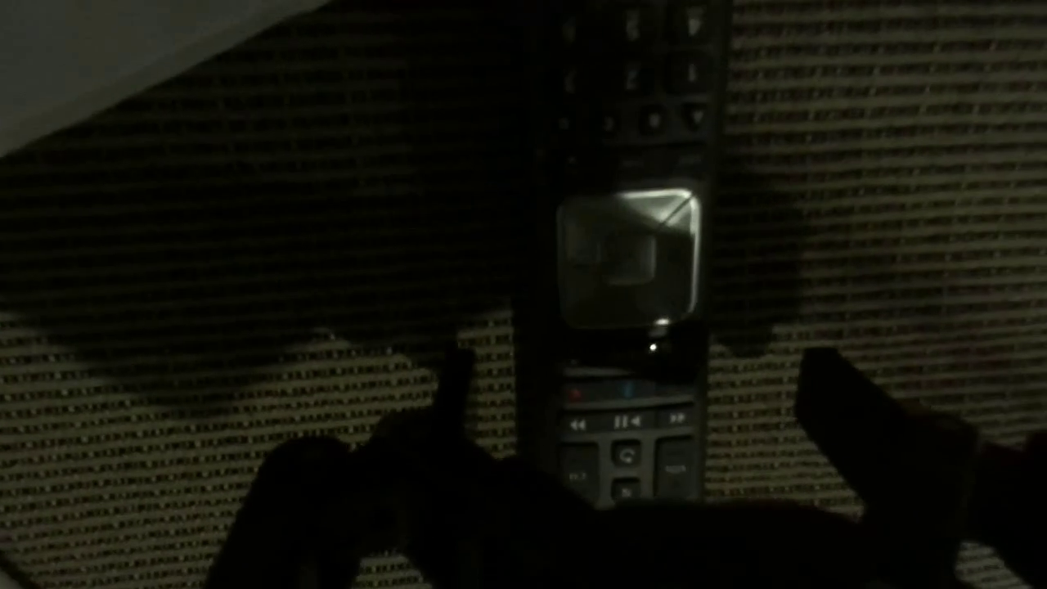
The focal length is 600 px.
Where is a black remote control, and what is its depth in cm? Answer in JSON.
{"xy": [631, 56], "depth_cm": 12.6}
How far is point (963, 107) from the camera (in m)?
0.159
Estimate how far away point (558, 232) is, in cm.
13.8
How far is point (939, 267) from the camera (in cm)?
17.4
